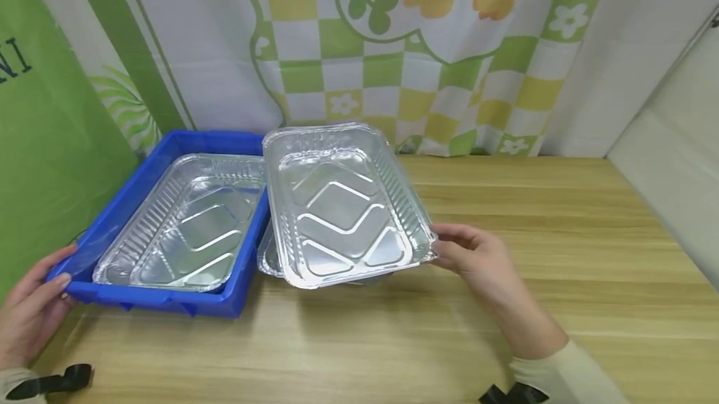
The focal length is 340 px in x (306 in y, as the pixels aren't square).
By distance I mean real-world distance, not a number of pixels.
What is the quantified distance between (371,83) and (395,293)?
406mm

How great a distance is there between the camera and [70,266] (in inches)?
17.83

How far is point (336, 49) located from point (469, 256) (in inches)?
16.52

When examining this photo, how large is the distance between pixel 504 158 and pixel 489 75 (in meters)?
0.21

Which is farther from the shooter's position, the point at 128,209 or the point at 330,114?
the point at 330,114

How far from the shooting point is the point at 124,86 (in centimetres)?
63.5

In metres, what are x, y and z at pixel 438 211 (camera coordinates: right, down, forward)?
(0.145, 0.018, 0.632)

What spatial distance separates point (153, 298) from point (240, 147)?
1.142ft

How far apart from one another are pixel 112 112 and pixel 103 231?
32.3 cm

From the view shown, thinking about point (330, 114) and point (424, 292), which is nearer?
point (424, 292)

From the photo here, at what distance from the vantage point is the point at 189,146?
670 mm

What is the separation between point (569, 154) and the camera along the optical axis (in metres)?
0.76

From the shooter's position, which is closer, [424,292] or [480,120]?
[424,292]

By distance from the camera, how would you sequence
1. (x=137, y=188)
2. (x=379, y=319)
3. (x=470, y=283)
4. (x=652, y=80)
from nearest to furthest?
(x=470, y=283) → (x=379, y=319) → (x=137, y=188) → (x=652, y=80)

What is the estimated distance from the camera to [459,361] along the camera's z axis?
0.46 metres

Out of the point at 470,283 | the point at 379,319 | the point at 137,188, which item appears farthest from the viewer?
the point at 137,188

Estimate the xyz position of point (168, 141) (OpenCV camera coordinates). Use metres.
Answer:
(-0.371, -0.131, 0.641)

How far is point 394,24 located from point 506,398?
22.76 inches

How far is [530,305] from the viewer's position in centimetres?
37.6

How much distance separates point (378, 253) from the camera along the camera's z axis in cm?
49.1

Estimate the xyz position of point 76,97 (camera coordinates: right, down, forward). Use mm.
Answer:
(-453, -184, 518)

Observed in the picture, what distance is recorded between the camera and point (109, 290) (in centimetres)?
42.8

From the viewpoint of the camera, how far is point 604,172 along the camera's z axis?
73.3 centimetres
